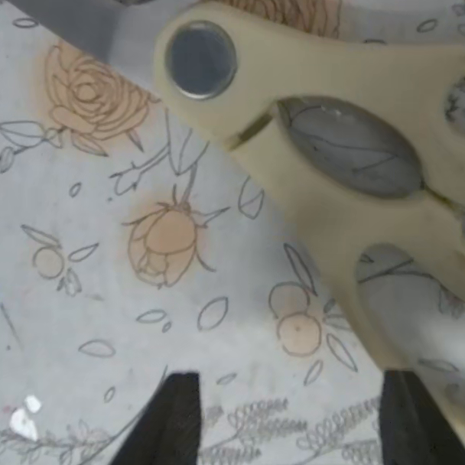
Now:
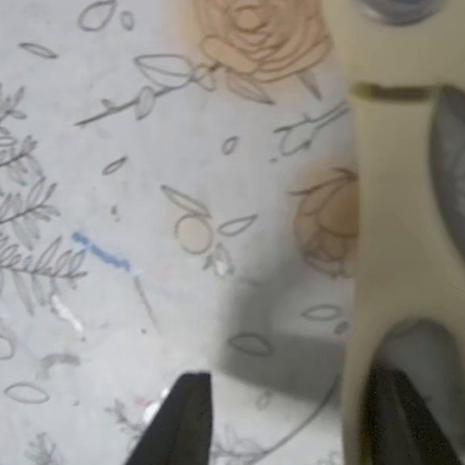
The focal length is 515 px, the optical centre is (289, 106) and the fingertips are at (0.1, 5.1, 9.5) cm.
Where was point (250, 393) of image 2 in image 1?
[98, 390]
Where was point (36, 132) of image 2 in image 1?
out of view
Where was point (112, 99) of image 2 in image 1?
out of view
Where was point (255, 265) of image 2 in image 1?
[98, 283]
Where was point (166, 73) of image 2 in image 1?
[23, 136]
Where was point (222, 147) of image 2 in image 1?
[69, 192]
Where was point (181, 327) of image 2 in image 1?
[39, 341]
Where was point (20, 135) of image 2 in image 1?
out of view
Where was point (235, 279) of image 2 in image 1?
[82, 296]
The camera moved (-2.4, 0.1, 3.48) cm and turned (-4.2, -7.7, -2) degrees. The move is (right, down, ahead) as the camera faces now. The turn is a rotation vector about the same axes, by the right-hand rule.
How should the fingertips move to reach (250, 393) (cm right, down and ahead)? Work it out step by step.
Match in image 1: (98, 390)
Lens distortion: small
Corrected for the turn = (98, 390) rotated by (4.2, 7.7, 2) degrees = (170, 328)
Disparity in x = 170 - 250 = -80 px
Pixels from centre = 170 - 289 = -119 px
Depth = (focal length · move right - pixels from centre · move ahead) / disparity = (515 · (-2.4) - (-119) · 3.48) / (-80) = (-1236 - (-414.12)) / (-80) = -821.88 / (-80) = 10.3 cm
Right of the camera ≈ -0.8 cm
Down from the camera ≈ 5.4 cm
Offset = (right, down, depth) - fingertips = (-0.8, 5.4, 10.3) - (0.1, 5.1, 9.5) = (-0.9, 0.3, 0.8) cm
Is that point where the fingertips would close? maybe
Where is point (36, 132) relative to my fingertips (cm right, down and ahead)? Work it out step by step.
Match in image 1: out of view, so can't triangulate
Depth ≈ 10.6 cm
Right of the camera = (x - centre x) · depth / focal length = (36 - 289) · 10.6 / 515 = -5.2 cm
Down from the camera = (y - centre y) · depth / focal length = (132 - 106) · 10.6 / 515 = 0.5 cm
Offset = (right, down, depth) - fingertips = (-5.2, 0.5, 10.6) - (0.1, 5.1, 9.5) = (-5.3, -4.6, 1.1) cm
Is that point where the fingertips would close? no
